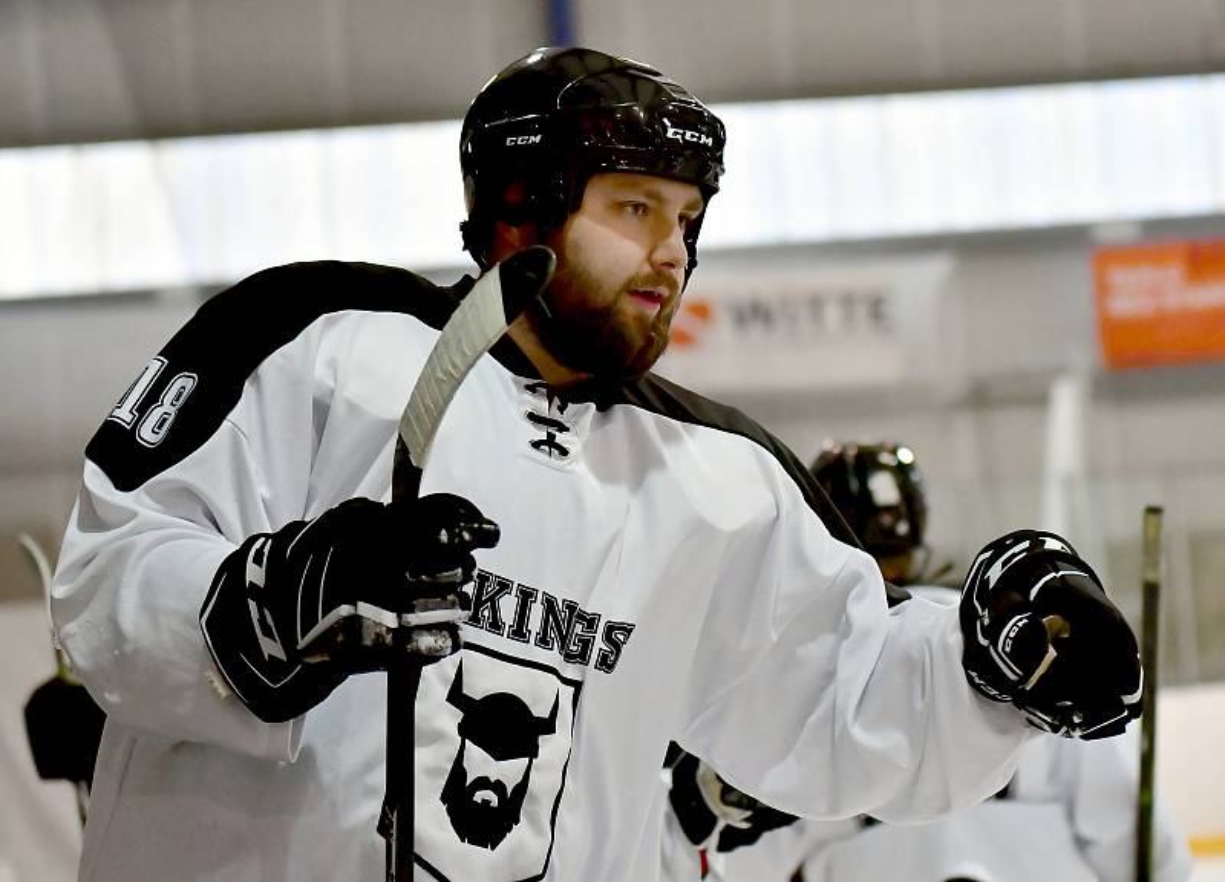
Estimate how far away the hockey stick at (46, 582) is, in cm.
630.5
